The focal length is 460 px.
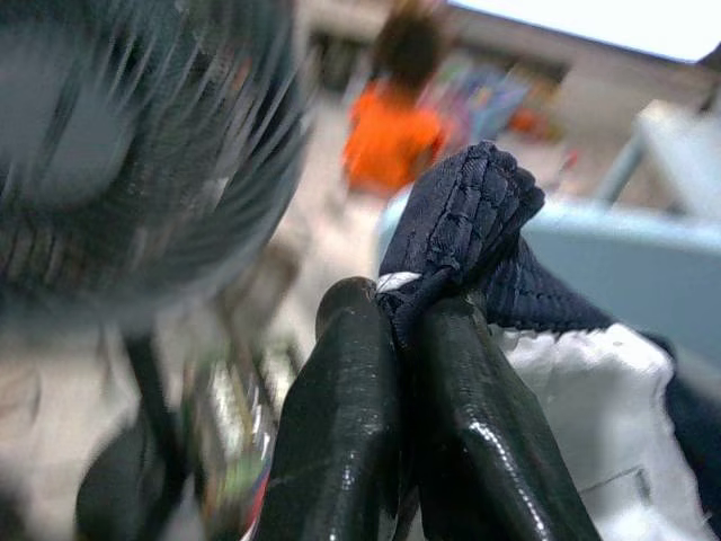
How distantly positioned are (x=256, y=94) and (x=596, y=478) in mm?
239

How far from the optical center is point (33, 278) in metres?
0.246

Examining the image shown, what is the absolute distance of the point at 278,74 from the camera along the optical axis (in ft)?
0.807

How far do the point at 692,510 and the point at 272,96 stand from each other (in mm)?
248

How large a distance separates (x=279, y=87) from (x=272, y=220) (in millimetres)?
79

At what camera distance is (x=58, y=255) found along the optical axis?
0.250 meters

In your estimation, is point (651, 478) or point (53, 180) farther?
point (53, 180)

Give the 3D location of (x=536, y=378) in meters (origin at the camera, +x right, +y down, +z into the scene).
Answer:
(0.042, 0.026, 0.111)

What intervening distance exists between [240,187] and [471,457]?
10.02 inches

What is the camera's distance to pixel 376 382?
61 millimetres

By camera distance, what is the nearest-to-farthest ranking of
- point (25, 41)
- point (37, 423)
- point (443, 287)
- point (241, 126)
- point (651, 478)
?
point (443, 287)
point (651, 478)
point (25, 41)
point (241, 126)
point (37, 423)

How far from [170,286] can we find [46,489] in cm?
76.7

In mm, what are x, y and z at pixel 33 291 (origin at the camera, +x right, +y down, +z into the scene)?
(-180, 10, 248)

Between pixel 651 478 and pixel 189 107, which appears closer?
pixel 651 478

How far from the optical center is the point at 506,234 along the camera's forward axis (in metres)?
0.102

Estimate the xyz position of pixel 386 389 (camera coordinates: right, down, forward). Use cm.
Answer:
(0.3, 1.6, 6.1)

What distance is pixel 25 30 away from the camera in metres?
0.205

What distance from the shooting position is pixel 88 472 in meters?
0.783

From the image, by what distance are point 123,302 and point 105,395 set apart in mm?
748

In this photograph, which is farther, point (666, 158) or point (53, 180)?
point (666, 158)

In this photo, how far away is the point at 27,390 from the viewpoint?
0.884 m

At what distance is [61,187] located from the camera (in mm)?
231

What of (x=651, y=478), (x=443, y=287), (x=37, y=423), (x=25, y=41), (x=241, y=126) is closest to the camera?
(x=443, y=287)
